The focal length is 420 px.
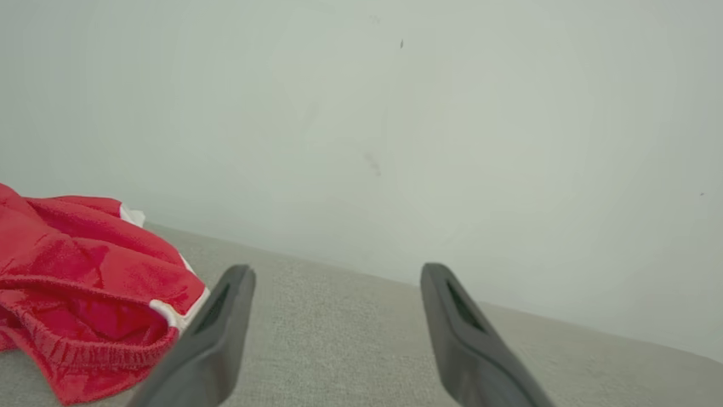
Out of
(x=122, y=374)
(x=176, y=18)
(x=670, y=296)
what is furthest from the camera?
(x=670, y=296)

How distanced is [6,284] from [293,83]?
43.8cm

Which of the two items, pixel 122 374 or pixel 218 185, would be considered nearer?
pixel 122 374

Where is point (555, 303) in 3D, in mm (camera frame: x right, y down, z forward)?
(351, 181, 763)

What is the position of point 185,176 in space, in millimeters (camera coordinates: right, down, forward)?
(-257, -40, 594)

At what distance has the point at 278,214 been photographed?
24.85 inches

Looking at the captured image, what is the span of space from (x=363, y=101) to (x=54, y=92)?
41.9 centimetres

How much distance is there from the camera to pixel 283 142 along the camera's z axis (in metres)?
0.597

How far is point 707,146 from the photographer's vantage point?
699 millimetres

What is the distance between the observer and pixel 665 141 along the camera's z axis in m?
0.686

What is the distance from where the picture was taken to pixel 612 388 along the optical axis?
391mm

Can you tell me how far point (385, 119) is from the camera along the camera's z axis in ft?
1.998

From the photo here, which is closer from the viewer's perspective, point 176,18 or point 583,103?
point 176,18

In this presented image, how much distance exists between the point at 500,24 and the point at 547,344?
16.48 inches

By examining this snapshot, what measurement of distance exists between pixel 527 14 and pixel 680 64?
10.03 inches

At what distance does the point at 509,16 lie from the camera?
0.594m

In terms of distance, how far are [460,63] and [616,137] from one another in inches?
10.97

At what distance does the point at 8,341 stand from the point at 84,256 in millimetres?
73

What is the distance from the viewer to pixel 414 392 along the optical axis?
0.945 feet

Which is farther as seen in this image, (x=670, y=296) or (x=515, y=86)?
(x=670, y=296)

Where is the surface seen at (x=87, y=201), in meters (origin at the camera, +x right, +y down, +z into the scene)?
(-0.232, -0.003, 0.333)

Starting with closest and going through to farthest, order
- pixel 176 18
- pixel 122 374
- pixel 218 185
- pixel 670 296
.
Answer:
pixel 122 374, pixel 176 18, pixel 218 185, pixel 670 296

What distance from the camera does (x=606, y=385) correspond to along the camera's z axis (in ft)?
1.287
